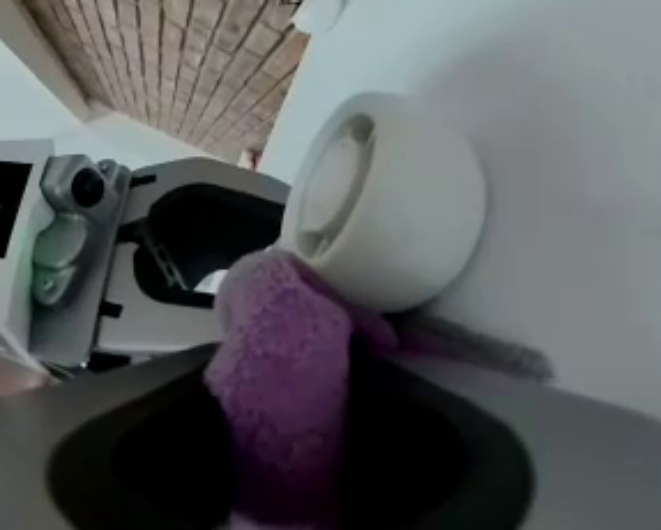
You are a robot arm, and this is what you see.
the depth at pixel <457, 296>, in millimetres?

114 mm

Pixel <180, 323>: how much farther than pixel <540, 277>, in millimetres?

44 mm

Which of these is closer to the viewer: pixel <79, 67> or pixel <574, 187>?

Pixel <574, 187>

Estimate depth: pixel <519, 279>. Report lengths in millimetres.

95 mm

